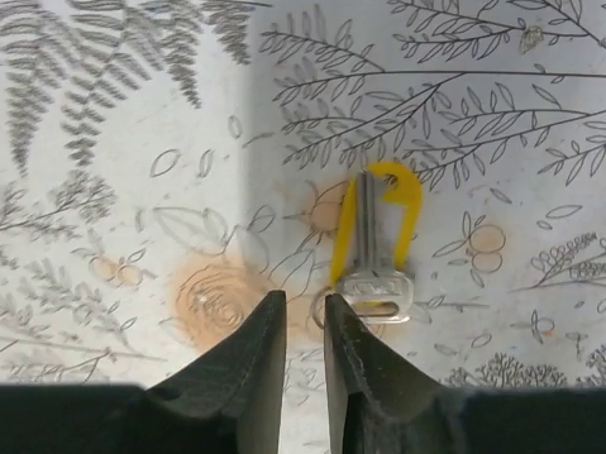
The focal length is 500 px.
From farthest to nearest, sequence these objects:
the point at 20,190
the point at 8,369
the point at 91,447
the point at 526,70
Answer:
the point at 8,369 > the point at 20,190 > the point at 526,70 > the point at 91,447

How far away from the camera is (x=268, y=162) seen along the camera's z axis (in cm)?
14.7

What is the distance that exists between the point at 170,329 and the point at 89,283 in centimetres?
3.3

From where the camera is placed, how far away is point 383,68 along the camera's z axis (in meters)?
0.130

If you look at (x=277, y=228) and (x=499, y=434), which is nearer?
(x=499, y=434)

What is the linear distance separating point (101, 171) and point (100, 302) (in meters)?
0.053

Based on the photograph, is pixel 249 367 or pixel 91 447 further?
pixel 249 367

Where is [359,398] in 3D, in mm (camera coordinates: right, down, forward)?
(8, 25, 70)

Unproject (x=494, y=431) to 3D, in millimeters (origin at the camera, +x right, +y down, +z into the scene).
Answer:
(12, 13, 32)

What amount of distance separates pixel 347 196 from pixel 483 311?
0.058 metres

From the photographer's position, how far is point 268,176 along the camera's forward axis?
5.85 inches

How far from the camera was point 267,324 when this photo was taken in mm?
110

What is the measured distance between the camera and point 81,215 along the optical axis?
16.6cm

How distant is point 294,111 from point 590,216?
8.8 centimetres

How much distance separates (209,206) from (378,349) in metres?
0.081

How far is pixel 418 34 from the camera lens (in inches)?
4.93

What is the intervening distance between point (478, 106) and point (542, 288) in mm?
60

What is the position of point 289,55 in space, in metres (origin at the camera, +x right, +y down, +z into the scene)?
(-0.004, -0.046, 0.132)

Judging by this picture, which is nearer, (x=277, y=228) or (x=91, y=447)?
(x=91, y=447)

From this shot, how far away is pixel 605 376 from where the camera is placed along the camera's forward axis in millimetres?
159

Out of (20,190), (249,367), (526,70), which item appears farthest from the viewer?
(20,190)

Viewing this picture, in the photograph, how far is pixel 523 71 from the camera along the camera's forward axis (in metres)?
0.125

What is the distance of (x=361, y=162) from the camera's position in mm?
142
